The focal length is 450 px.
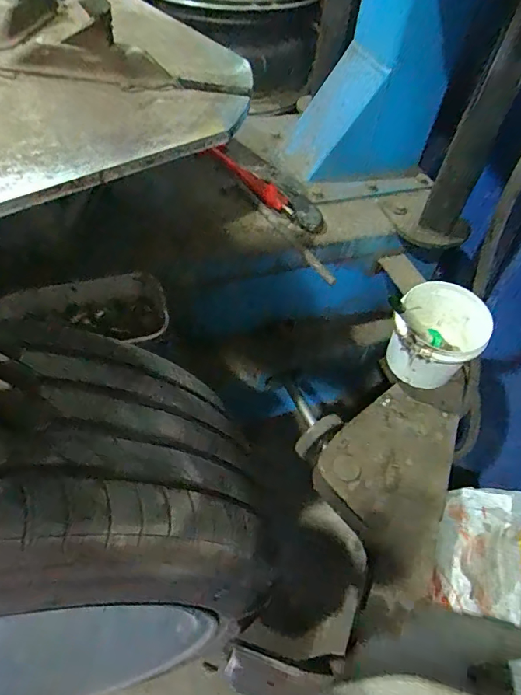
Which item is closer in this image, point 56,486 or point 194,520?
point 56,486

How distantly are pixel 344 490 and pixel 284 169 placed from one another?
526 millimetres

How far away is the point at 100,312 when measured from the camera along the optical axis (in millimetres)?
565

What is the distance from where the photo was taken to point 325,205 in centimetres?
69.8

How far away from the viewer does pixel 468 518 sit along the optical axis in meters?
0.725

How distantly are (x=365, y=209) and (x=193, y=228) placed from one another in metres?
0.277

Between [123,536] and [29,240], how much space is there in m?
0.354

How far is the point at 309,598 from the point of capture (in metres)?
0.788

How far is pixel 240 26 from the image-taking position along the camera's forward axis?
94.7cm

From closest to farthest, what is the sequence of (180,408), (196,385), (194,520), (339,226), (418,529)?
(194,520)
(180,408)
(196,385)
(418,529)
(339,226)

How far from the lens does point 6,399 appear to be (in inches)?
11.80

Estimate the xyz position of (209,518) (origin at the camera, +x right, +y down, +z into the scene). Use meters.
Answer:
(-0.043, 0.143, 0.372)

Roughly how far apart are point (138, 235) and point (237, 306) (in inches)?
6.82

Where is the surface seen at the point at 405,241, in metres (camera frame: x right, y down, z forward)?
(0.226, -0.165, 0.694)

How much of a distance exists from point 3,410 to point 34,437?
0.027 metres

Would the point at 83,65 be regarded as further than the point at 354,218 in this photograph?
No

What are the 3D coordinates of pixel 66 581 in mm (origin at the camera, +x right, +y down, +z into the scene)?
(-128, 155, 294)

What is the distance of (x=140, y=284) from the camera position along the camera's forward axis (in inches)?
22.51

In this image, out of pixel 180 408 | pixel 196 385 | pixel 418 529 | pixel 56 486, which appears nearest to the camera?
pixel 56 486

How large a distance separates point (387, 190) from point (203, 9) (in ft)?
1.940

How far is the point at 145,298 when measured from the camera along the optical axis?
577 mm

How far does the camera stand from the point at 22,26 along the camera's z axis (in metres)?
0.594
